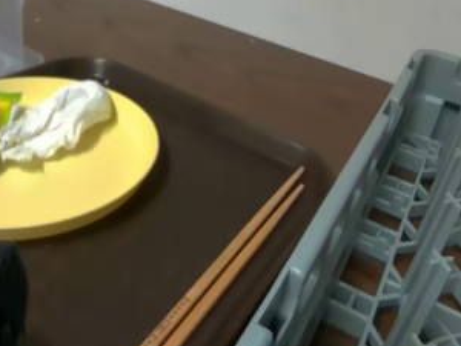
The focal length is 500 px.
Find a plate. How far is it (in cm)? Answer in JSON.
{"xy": [39, 197], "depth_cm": 33.4}
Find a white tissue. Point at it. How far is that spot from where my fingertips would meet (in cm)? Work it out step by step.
Where the fingertips would meet: pixel (260, 285), depth ≈ 9.5 cm
White tissue: pixel (48, 126), depth ≈ 37.8 cm
Ahead = object depth − fingertip depth = 37.8 − 9.5 = 28.3 cm
Right of the fingertips ≈ -16.2 cm
Down from the fingertips ≈ -1.6 cm
Straight-line distance = √(ahead² + right² + down²) = √(28.3² + (-16.2)² + (-1.6)²) = 32.6 cm
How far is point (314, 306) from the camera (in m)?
0.244
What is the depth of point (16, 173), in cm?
34.8
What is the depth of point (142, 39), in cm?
59.4
